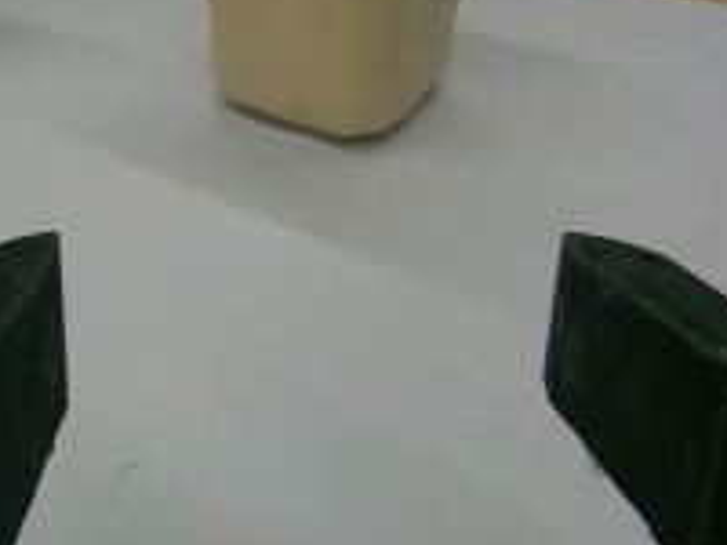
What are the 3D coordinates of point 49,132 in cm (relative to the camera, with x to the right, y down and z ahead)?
(-12.8, -5.7, 30.5)

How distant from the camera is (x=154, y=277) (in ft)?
0.803

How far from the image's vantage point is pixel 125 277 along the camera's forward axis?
243 mm

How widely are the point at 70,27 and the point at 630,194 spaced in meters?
0.272

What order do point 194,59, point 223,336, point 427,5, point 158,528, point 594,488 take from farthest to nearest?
1. point 194,59
2. point 427,5
3. point 223,336
4. point 594,488
5. point 158,528

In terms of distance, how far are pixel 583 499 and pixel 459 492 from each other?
0.029 meters

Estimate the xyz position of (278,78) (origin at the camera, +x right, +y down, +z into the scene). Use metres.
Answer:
(-0.033, -0.074, 0.298)

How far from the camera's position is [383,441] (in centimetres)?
20.7

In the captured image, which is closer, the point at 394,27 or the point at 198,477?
the point at 198,477

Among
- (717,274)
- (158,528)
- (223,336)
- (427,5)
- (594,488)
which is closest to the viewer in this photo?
(158,528)

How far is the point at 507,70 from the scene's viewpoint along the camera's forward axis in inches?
14.49

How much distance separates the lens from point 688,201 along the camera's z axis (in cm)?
30.0

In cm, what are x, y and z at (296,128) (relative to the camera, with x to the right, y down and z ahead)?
(-2.8, -5.8, 31.9)

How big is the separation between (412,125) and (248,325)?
131mm

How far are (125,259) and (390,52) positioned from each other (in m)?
0.119

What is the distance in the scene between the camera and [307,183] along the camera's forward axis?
11.42 inches

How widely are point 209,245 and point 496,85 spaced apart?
16.4 cm

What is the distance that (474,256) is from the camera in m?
0.266

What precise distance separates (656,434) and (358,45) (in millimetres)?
217

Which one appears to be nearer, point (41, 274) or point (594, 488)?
point (41, 274)

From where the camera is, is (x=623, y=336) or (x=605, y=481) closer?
(x=623, y=336)

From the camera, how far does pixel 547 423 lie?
21.6 centimetres

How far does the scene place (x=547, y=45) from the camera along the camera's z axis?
389mm
